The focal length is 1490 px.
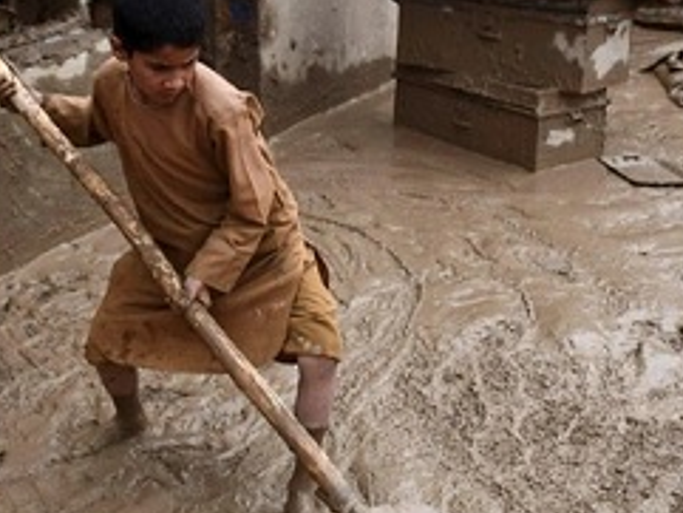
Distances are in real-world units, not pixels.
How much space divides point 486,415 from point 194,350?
931 mm

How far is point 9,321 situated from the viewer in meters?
4.47

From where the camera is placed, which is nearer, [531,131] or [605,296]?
[605,296]

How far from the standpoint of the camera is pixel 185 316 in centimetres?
328

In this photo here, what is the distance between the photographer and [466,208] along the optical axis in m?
5.57

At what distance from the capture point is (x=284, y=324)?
11.2ft

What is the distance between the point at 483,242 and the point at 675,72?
2813 mm

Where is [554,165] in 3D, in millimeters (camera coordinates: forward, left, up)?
(6038, -864, 368)

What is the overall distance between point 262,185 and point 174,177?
0.23 metres

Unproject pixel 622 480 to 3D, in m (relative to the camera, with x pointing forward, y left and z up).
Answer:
(3.64, -0.69, -0.55)

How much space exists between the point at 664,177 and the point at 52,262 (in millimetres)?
2461

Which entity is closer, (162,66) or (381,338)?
(162,66)

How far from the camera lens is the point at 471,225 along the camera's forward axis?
539 cm

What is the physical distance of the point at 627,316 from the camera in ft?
15.0

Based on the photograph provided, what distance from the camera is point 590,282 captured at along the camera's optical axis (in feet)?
15.9

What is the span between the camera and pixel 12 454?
12.4 feet

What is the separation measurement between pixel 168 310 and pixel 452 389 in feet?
3.31

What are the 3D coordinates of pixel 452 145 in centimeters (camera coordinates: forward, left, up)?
(632, -47, 47)

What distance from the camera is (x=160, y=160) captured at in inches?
131

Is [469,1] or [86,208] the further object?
[469,1]

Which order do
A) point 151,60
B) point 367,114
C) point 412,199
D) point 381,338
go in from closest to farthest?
point 151,60 → point 381,338 → point 412,199 → point 367,114

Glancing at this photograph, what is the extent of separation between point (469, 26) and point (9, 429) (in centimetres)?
296

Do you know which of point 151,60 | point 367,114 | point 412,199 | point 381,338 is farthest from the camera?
point 367,114
